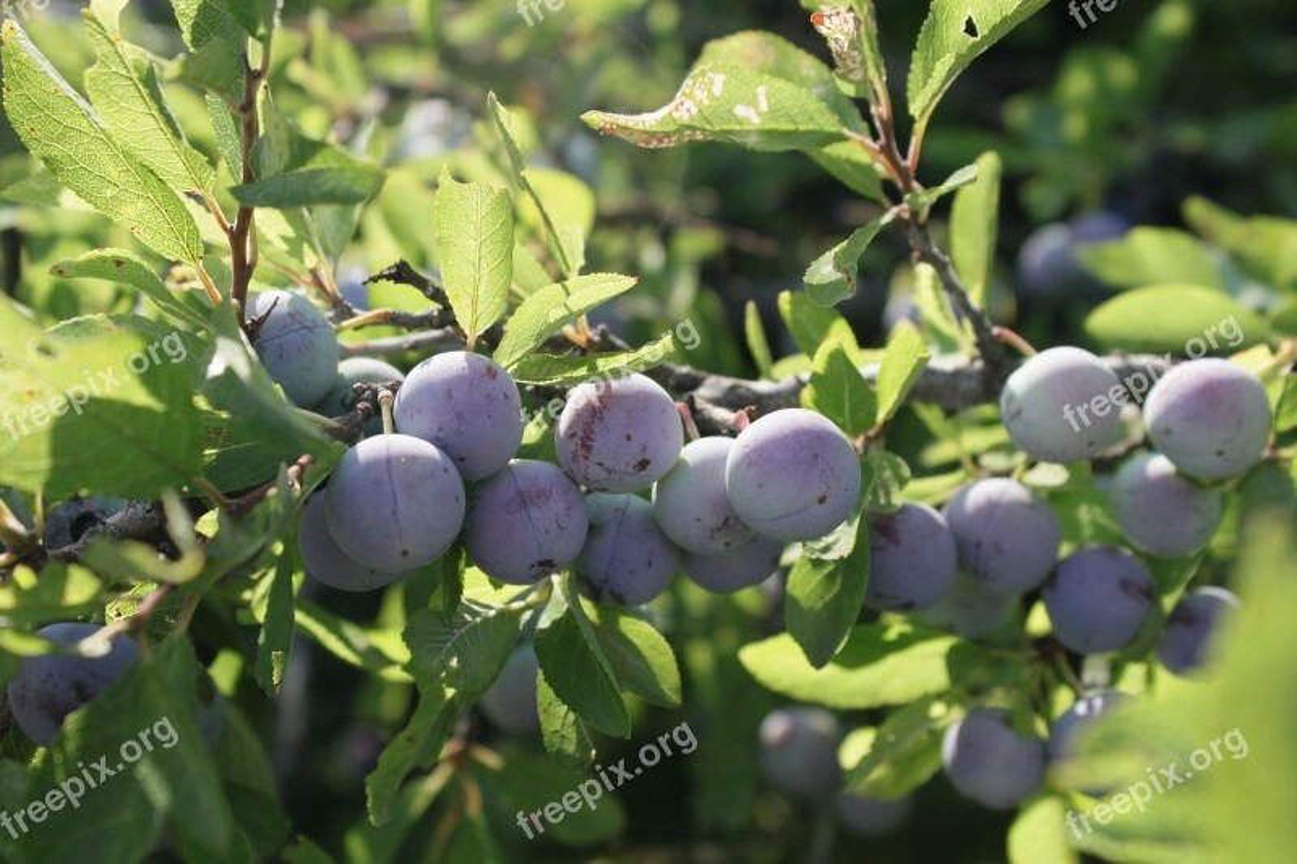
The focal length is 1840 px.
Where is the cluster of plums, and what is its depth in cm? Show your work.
Pixel: (576, 493)
Edges: (313, 498), (858, 488)
Apparent size = √((858 - 313)² + (498 - 488)²) = 545 px
Real size ≈ 6.0 cm
Depth = focal length · real size / apparent size = 1840 · 6.0 / 545 = 20.3 cm
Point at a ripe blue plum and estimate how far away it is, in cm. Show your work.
Pixel: (394, 503)
Edges: (328, 524), (462, 482)
Apparent size = √((462 - 328)² + (524 - 482)²) = 140 px
Real size ≈ 1.5 cm
Depth = focal length · real size / apparent size = 1840 · 1.5 / 140 = 19.7 cm
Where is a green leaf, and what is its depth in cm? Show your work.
Pixel: (728, 112)
Edges: (582, 115), (832, 112)
Apparent size = √((832 - 582)² + (115 - 112)²) = 250 px
Real size ≈ 2.9 cm
Depth = focal length · real size / apparent size = 1840 · 2.9 / 250 = 21.3 cm
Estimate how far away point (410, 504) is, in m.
0.189
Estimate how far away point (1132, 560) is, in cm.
24.4
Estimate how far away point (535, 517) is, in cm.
19.9
